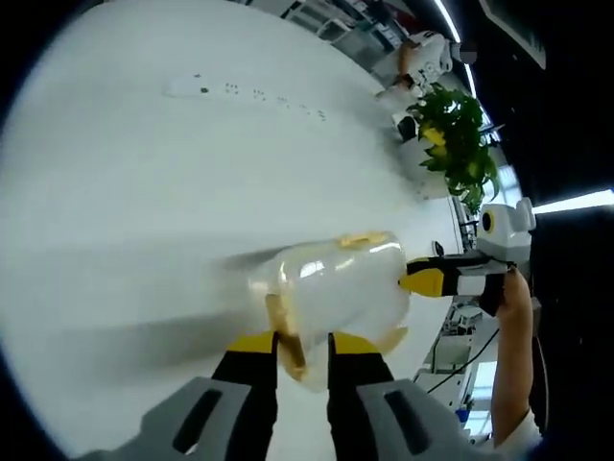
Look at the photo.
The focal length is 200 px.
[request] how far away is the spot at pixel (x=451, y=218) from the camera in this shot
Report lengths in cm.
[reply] 103.8
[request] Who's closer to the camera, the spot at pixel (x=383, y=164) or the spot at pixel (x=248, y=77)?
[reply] spot at pixel (x=248, y=77)
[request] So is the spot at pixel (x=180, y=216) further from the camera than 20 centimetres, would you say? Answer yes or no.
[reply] No.
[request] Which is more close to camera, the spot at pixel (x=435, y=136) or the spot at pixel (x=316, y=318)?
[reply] spot at pixel (x=316, y=318)
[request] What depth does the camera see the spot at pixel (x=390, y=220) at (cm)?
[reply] 38.3
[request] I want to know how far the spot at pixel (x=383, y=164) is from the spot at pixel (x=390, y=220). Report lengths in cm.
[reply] 14.5
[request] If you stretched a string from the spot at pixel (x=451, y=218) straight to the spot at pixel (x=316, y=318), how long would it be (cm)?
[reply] 132.8
